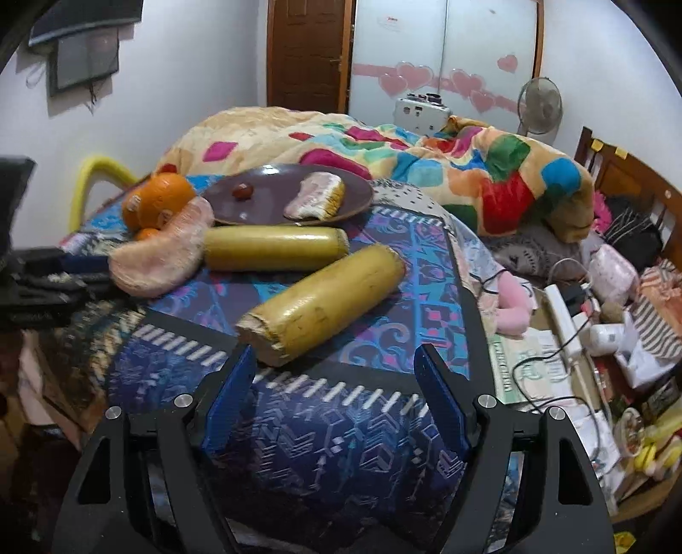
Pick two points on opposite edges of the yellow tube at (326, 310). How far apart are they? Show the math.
True size ~ 3.5 cm
Opposite edges: (307, 277), (339, 331)
Size in the image = sqrt((339 - 307)**2 + (331 - 277)**2) = 63 px
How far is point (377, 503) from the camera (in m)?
0.09
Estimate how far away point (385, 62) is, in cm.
143.2
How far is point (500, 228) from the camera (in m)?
0.48
